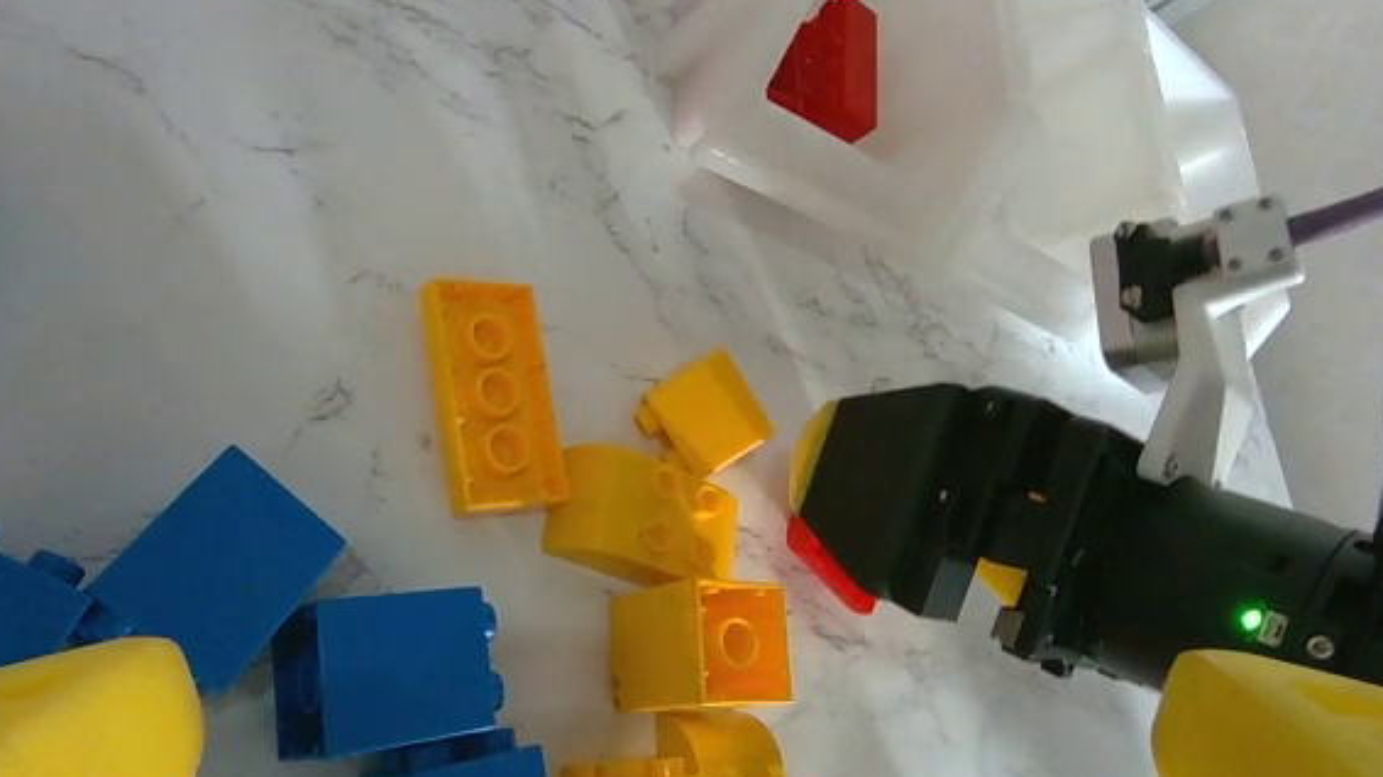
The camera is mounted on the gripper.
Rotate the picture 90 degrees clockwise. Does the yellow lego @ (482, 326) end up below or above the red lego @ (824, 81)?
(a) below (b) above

b

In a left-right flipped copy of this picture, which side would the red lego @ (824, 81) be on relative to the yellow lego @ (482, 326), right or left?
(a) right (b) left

b

